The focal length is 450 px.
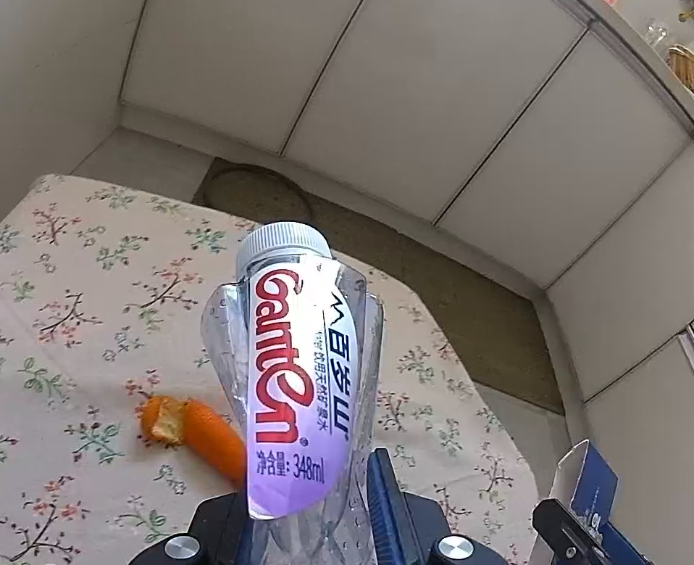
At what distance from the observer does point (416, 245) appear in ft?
3.75

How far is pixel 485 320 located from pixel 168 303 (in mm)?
882

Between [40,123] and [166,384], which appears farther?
[40,123]

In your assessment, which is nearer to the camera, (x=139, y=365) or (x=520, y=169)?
(x=139, y=365)

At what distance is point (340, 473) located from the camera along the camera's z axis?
9.6cm

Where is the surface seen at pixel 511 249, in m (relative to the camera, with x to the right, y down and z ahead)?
(0.431, -0.097, 1.121)

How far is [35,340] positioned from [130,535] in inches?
6.34

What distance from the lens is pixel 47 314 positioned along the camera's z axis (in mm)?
292

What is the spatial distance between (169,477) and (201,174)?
809 mm

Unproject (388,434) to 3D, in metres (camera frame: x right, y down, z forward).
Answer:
(0.037, 0.131, 0.372)

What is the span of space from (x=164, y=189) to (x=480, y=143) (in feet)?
2.23

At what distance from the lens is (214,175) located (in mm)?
958

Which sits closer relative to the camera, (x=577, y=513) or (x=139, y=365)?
(x=577, y=513)

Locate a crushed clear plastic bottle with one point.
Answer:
(298, 389)

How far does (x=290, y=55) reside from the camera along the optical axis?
813mm

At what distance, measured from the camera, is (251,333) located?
106mm

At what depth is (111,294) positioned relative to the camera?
33.1 cm

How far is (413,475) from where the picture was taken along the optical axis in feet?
1.18
